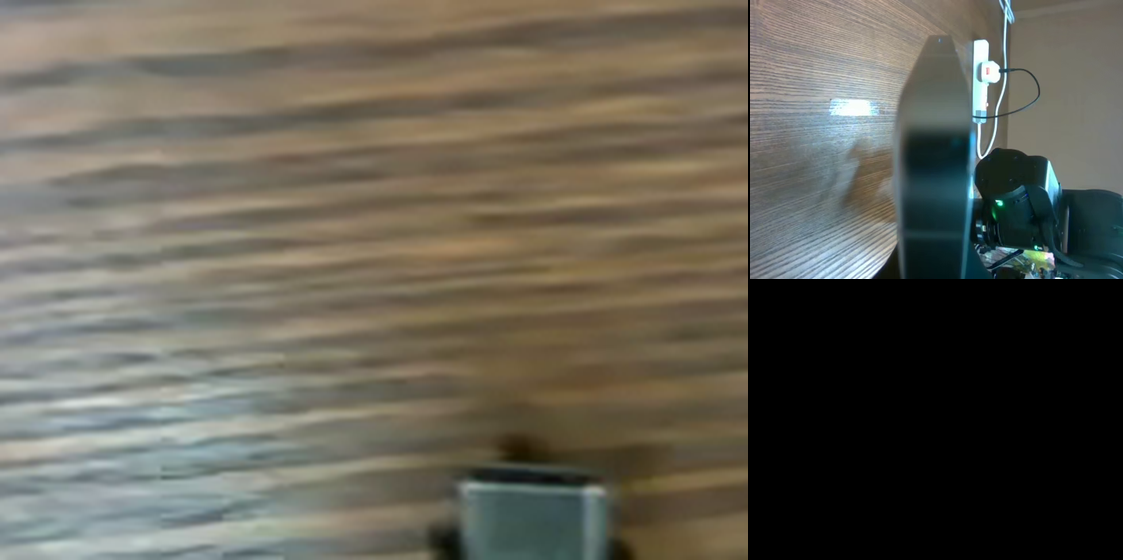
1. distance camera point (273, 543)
79 mm
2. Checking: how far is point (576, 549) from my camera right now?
73 mm
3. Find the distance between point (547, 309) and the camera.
70 mm
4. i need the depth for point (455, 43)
64 mm
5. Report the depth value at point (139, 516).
80 mm
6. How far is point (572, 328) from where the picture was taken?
70 mm
